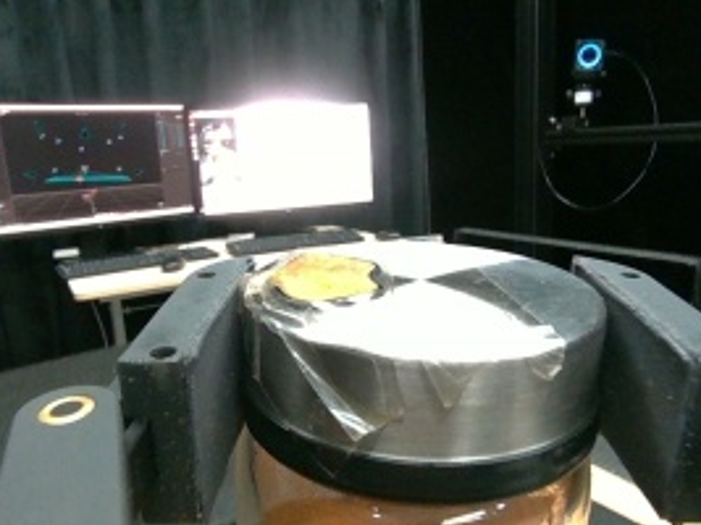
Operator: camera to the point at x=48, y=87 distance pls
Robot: I'd say 1.72 m.
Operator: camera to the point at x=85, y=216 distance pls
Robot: I'd say 1.52 m.
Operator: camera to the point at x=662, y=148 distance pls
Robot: I'd say 1.27 m.
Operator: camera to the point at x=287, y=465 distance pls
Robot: I'd say 0.08 m.
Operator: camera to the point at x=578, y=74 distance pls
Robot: I'd say 1.44 m.
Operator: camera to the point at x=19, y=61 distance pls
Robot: I'd say 1.68 m.
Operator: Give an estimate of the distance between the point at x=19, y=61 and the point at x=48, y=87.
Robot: The distance is about 0.10 m.
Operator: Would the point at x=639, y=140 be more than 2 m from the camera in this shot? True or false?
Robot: false
